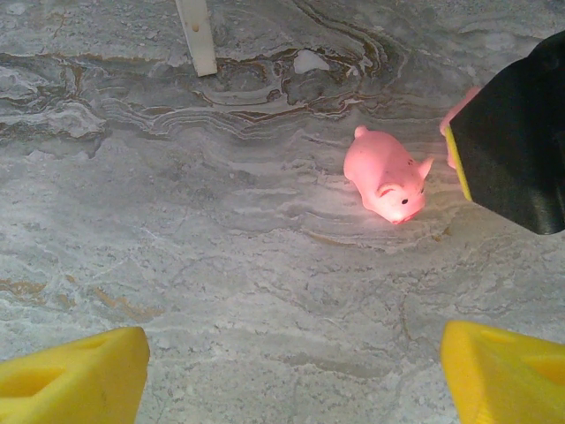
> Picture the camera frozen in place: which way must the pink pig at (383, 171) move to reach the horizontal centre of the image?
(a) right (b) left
(b)
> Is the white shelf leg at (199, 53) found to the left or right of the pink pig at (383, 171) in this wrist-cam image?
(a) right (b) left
(b)
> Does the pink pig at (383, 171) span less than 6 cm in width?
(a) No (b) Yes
(b)
